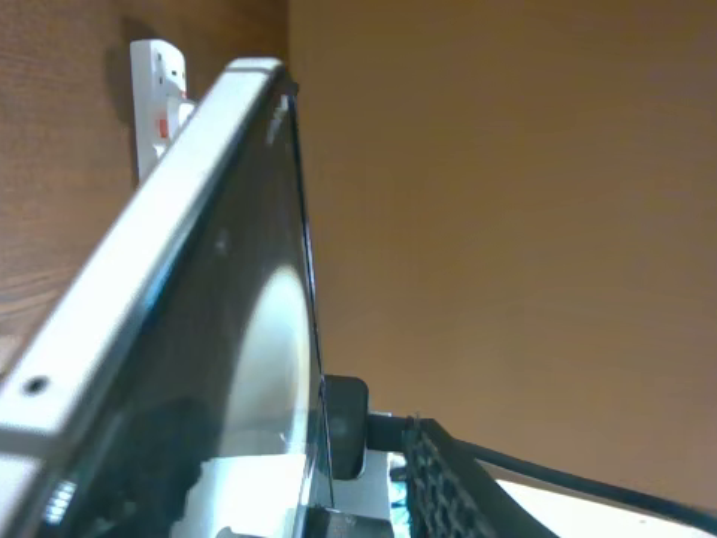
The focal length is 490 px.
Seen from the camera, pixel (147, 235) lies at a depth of 7 centimetres.
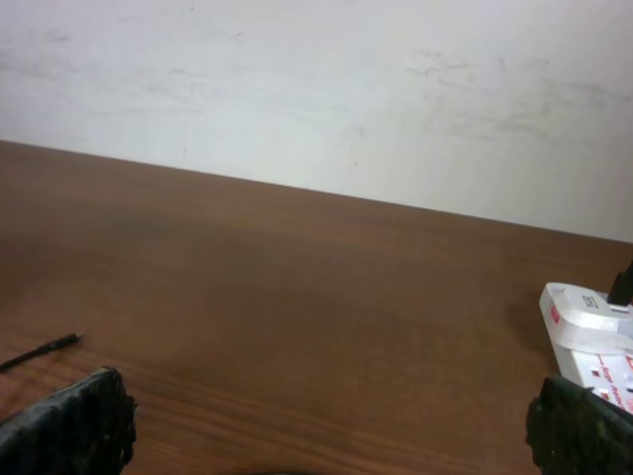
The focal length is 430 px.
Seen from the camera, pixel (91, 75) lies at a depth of 64 centimetres.
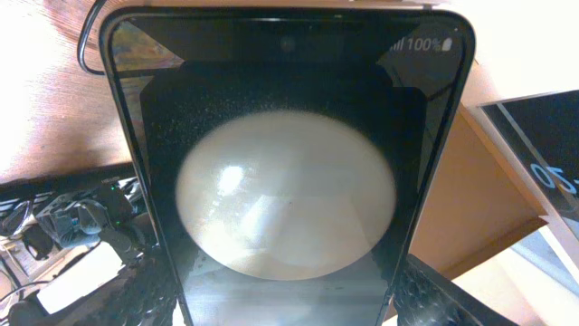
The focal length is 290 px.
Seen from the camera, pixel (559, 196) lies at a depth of 86 centimetres.
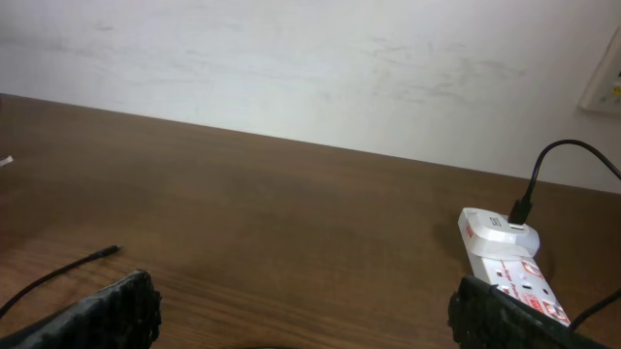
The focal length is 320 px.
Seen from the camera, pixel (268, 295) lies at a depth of 30 centimetres.
